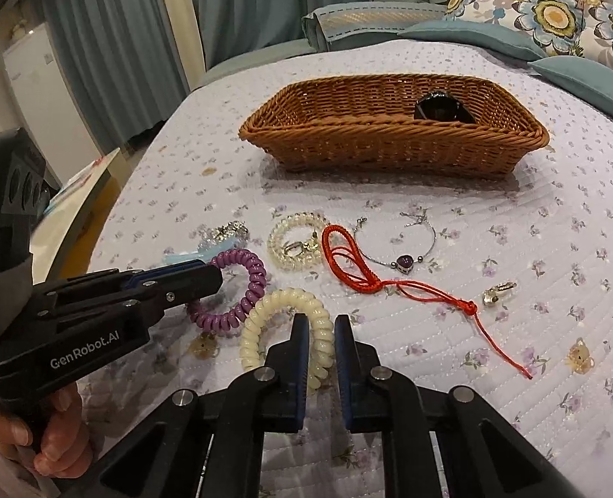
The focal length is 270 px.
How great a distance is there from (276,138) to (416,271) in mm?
153

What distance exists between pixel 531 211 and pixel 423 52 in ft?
2.566

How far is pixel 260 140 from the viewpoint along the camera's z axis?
0.220 metres

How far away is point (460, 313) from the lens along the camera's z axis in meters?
0.132

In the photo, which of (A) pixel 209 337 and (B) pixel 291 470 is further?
(A) pixel 209 337

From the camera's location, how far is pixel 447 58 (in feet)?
1.828

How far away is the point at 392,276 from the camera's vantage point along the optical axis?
0.163 m

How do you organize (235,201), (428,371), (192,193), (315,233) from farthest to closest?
(192,193) > (235,201) > (315,233) > (428,371)

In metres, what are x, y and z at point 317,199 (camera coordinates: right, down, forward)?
(0.009, -0.043, 0.230)

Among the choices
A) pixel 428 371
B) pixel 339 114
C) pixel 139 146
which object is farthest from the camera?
pixel 139 146

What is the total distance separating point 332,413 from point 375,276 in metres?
0.085

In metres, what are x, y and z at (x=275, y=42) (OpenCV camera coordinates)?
(-0.285, -1.748, 1.773)

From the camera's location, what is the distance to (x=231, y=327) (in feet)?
0.519

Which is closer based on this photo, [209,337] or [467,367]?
[467,367]

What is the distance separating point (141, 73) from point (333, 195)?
2386 mm

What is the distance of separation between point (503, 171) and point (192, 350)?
29.1 centimetres

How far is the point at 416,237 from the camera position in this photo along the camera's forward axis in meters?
0.181

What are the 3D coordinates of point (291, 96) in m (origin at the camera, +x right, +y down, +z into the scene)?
(-0.023, -0.204, 0.319)

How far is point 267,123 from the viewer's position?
0.266 metres

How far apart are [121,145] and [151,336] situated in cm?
264.1

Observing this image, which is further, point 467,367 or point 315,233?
point 315,233

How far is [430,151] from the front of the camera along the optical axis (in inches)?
7.80

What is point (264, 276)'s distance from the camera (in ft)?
0.513
